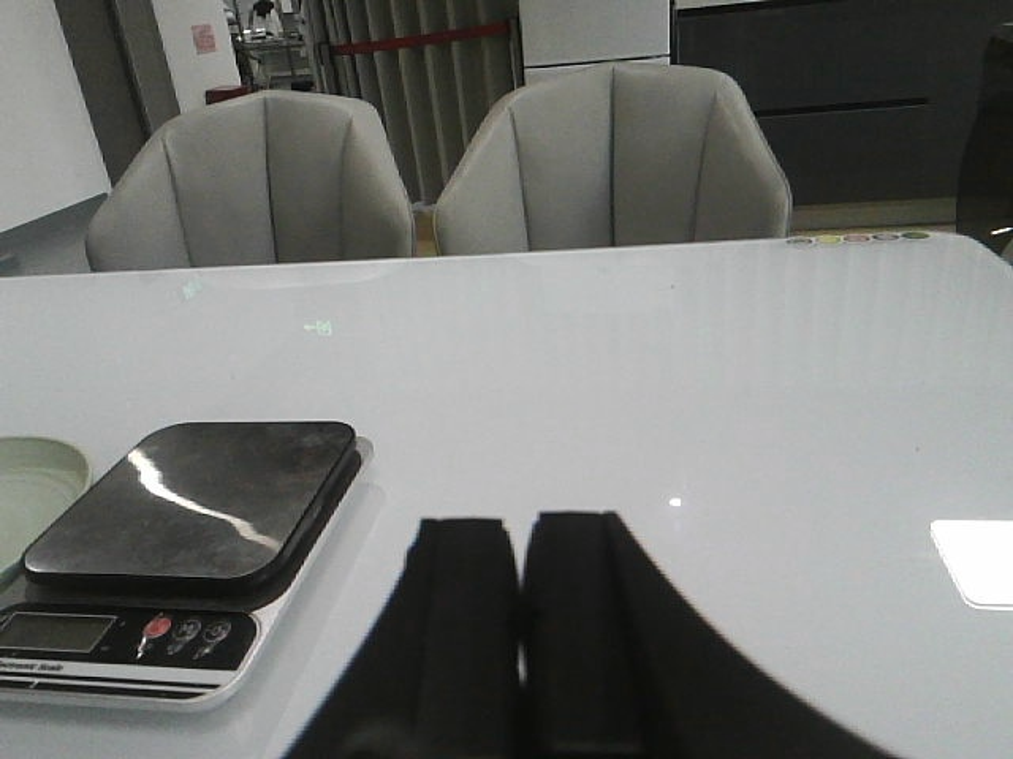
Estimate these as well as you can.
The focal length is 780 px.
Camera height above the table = 262 millimetres.
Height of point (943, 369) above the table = 0 millimetres.
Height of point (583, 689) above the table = 192 millimetres.
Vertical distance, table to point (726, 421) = 0 millimetres.
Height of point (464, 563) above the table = 192 millimetres.
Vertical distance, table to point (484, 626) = 194 millimetres.
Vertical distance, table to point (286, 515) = 37 millimetres.
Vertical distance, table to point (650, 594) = 194 millimetres.
